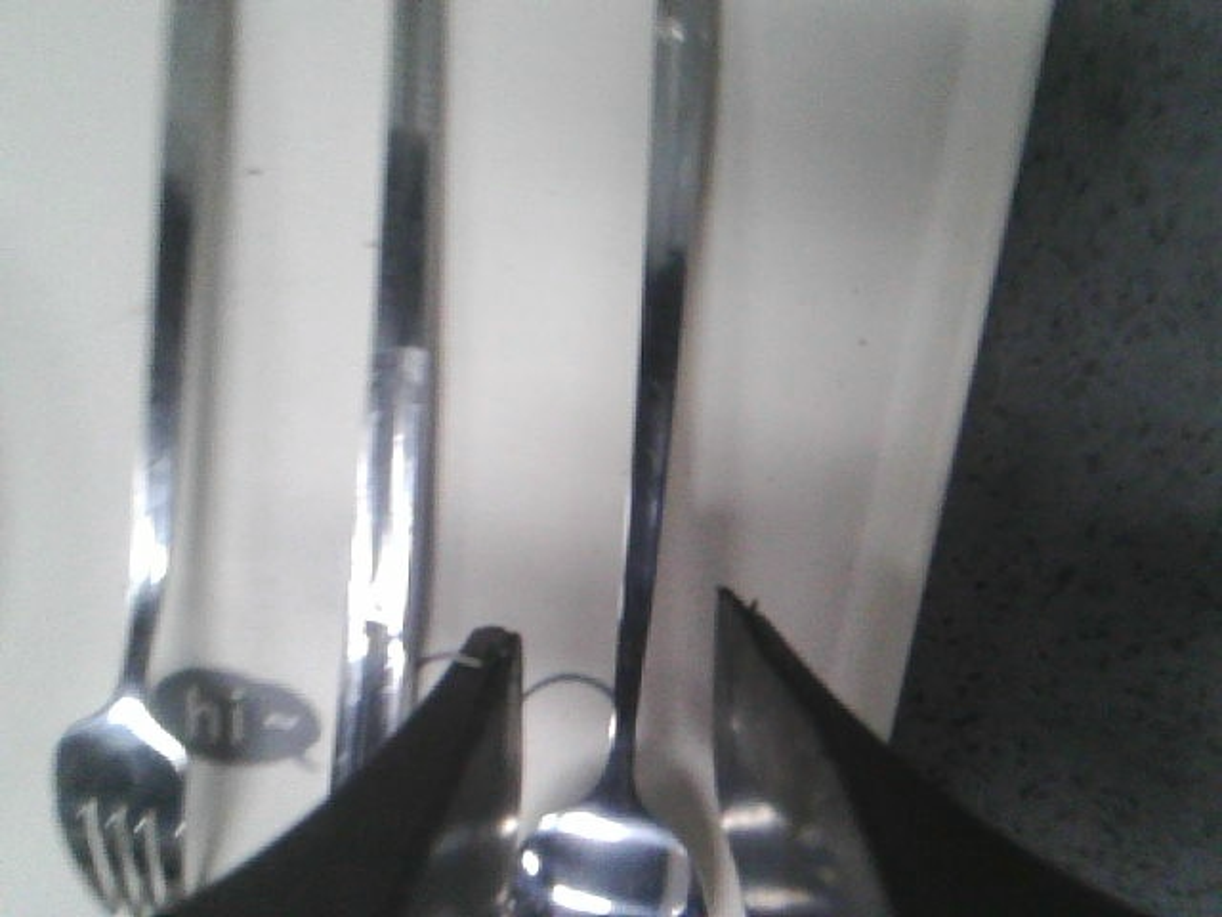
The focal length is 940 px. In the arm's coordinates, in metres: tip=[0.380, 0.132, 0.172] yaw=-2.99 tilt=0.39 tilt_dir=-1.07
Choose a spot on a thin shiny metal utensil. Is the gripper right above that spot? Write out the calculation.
Thin shiny metal utensil: at (600, 854)
Going straight down, the gripper lands at: (665, 619)
Offset right in the picture ≈ -0.013 m
Offset up in the picture ≈ -0.043 m
Picture right, in the arm's axes = (cos(yaw), sin(yaw)) = (cos(-2.99), sin(-2.99)) = (-0.989, -0.151)
Picture up, in the arm's axes = (-sin(yaw), cos(yaw)) = (0.151, -0.989)
Move = offset right × picture right + offset up × picture up = -0.013 × (-0.989, -0.151) + (-0.043) × (0.151, -0.989) = (0.006, 0.044) m
New position = tip + move = (0.380, 0.132) + (0.006, 0.044) = (0.386, 0.176) m
Distance to move = √(0.006² + 0.044²) = 0.044 m
Lined up (within 0.02 m)? 0.044 ≥ 0.02, so no
